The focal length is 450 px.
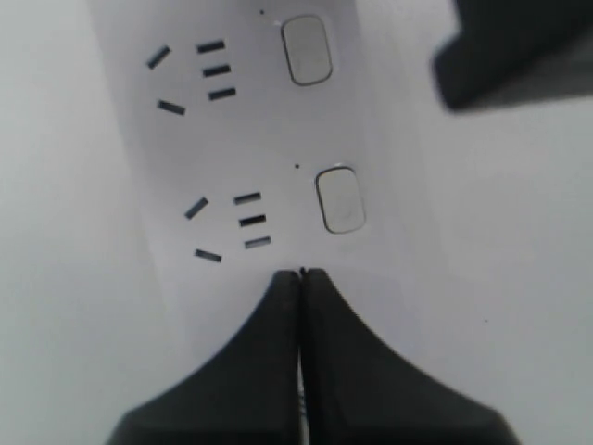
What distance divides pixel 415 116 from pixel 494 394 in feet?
0.31

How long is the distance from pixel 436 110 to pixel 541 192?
4.3 centimetres

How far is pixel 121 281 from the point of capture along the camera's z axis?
0.483ft

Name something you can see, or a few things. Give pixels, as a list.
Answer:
- strip (222, 94)
- switch (340, 198)

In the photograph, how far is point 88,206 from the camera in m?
0.14

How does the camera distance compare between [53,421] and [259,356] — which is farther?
[53,421]

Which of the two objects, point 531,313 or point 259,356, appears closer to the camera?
point 259,356

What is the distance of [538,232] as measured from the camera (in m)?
0.15

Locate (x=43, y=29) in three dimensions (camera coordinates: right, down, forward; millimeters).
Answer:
(-76, -52, 140)

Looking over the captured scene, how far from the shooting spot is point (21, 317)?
0.485 feet

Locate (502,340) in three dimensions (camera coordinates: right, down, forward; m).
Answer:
(0.068, 0.046, 0.151)

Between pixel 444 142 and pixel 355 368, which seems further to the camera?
pixel 444 142

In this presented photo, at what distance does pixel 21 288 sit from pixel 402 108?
0.439ft

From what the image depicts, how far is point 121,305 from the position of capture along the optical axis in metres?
0.15

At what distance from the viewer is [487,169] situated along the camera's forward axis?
0.15m

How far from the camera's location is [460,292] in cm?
14.9

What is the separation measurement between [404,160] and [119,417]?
4.90 inches

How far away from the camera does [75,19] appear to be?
0.14 metres
